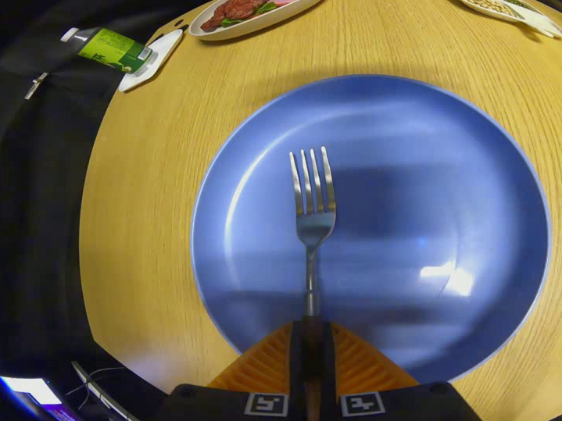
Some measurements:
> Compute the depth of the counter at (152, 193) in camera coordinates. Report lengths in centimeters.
From the viewpoint of this photo, the counter at (152, 193) is 24.1 cm away.
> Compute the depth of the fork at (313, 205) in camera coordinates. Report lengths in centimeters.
From the viewpoint of this photo, the fork at (313, 205) is 15.0 cm away.
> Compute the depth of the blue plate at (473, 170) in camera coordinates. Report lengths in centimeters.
From the viewpoint of this photo, the blue plate at (473, 170) is 11.3 cm away.
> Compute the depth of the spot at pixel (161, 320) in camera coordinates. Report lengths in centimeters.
From the viewpoint of this photo, the spot at pixel (161, 320) is 21.4 cm away.
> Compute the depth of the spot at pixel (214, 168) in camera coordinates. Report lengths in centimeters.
From the viewpoint of this photo, the spot at pixel (214, 168) is 15.8 cm away.
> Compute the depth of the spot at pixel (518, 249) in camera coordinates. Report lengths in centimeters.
From the viewpoint of this photo, the spot at pixel (518, 249) is 9.0 cm away.
